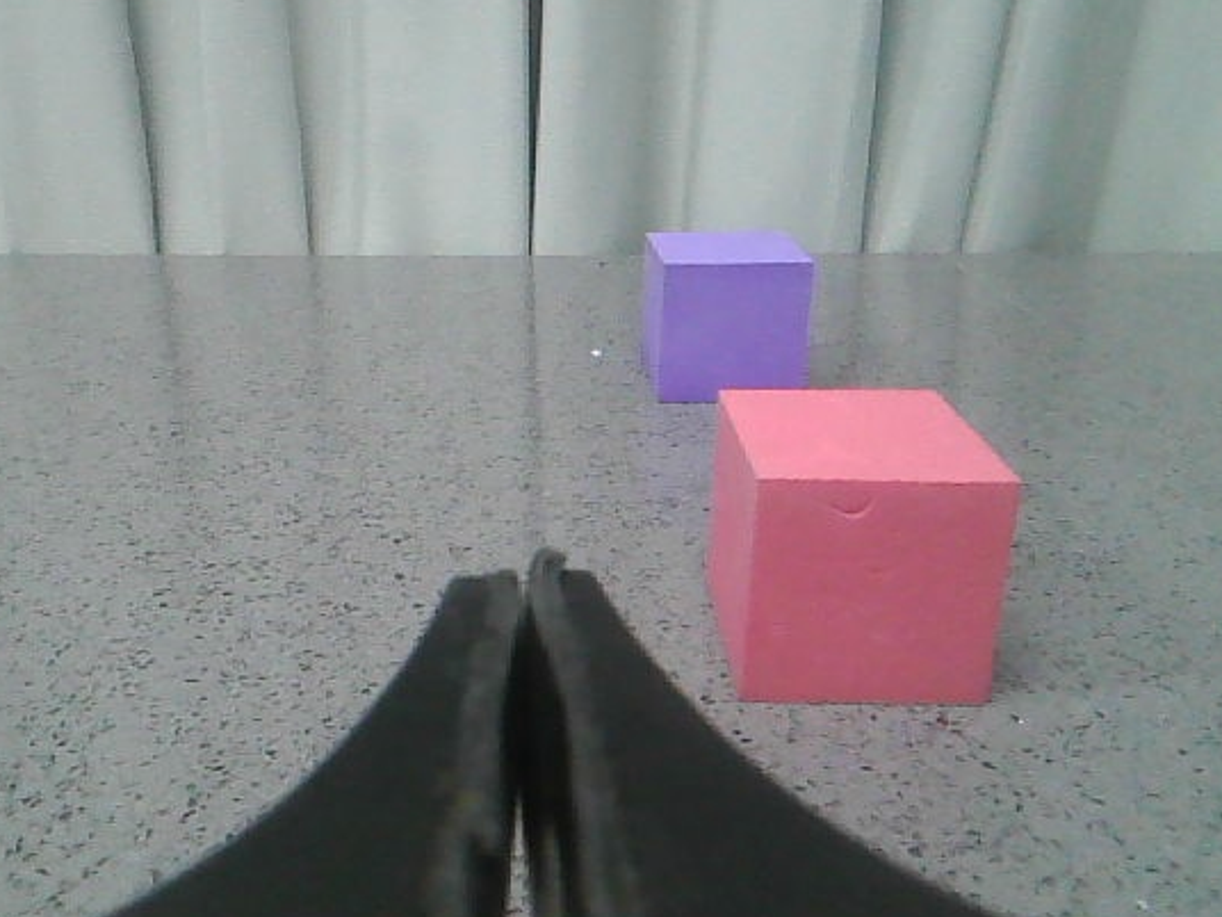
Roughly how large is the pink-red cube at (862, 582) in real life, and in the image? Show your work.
Actual span ≈ 8.0 cm
Edges: (861, 702), (865, 390)
Apparent span = √((865 − 861)² + (702 − 390)²) = 312 px
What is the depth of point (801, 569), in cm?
25.8
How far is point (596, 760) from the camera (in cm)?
8.0
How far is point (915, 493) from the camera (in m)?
0.250
